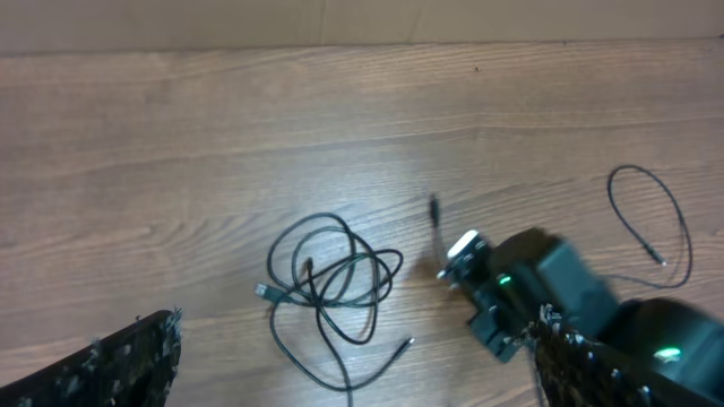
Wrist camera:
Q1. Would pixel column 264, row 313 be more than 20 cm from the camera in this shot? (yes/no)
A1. Yes

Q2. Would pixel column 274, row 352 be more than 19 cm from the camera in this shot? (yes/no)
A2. Yes

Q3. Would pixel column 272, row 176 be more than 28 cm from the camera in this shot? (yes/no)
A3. Yes

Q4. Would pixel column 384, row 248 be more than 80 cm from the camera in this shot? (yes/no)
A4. No

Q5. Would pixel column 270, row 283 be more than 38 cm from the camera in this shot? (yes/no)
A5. Yes

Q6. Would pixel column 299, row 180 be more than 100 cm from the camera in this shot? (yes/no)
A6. No

